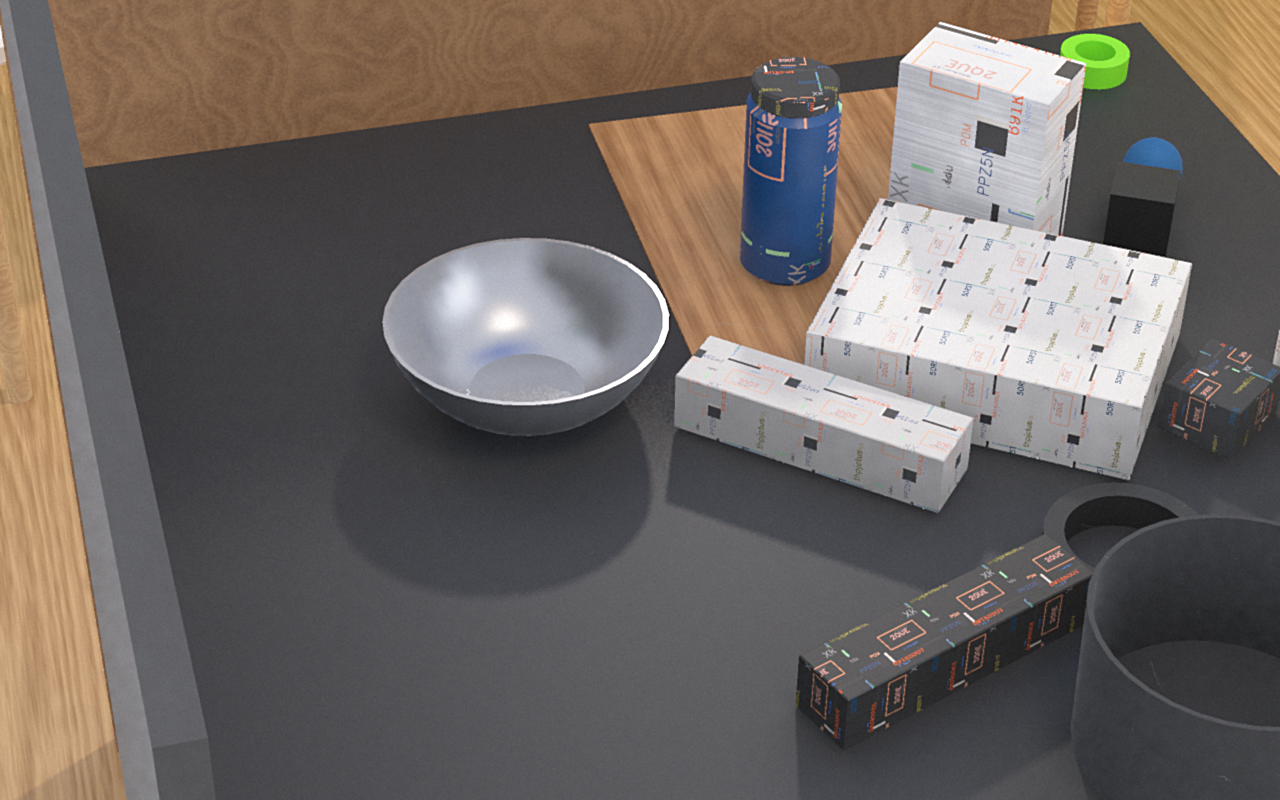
the box near (942, 641) distance from viewpoint ... 1.40 m
deeper of the surface at (828, 777) and the surface at (504, 307) ... The surface at (504, 307)
viewer distance to the surface at (519, 417) ... 1.54 m
estimated depth of the block near (1141, 208) ... 1.76 m
the box near (942, 641) → the block near (1141, 208) length ... 0.48 m
distance from camera to the surface at (875, 256) ... 1.66 m
